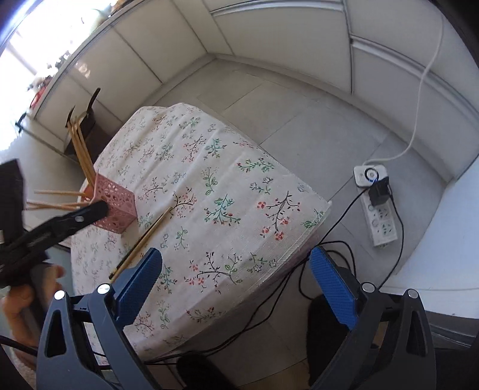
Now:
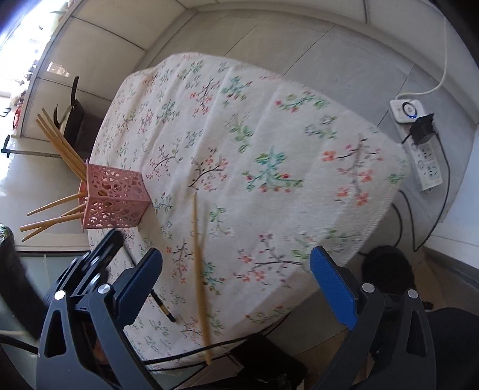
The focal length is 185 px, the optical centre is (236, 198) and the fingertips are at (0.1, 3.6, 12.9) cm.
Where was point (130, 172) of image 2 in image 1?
[126, 190]
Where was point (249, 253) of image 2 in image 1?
[197, 263]
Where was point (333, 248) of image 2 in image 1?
[255, 268]
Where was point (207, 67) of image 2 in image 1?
[201, 125]
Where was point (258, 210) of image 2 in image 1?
[208, 235]
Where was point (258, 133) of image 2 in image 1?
[220, 184]
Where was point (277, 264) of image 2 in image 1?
[213, 273]
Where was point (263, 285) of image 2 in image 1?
[202, 288]
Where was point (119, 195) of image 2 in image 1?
[115, 204]
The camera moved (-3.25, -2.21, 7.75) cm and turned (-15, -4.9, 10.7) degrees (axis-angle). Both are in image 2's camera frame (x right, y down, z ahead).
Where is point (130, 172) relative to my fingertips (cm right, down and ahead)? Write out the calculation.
Same point in image 1: (126, 190)
Lens distortion: too large to triangulate
Depth by eye ≈ 26.1 cm
Right of the camera ≈ -17.2 cm
Down from the camera ≈ -4.2 cm
From the fingertips = (right, down, depth) - fingertips = (-17.2, -4.2, 26.1) - (0.1, 3.6, 12.9) = (-17.3, -7.8, 13.2) cm
Between the fingers? no
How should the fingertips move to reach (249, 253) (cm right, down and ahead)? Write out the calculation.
Same point in image 1: (197, 263)
Lens distortion: too large to triangulate
Depth by eye ≈ 17.0 cm
Right of the camera ≈ 1.3 cm
Down from the camera ≈ 5.2 cm
From the fingertips = (right, down, depth) - fingertips = (1.3, 5.2, 17.0) - (0.1, 3.6, 12.9) = (1.2, 1.6, 4.1) cm
Between the fingers? no
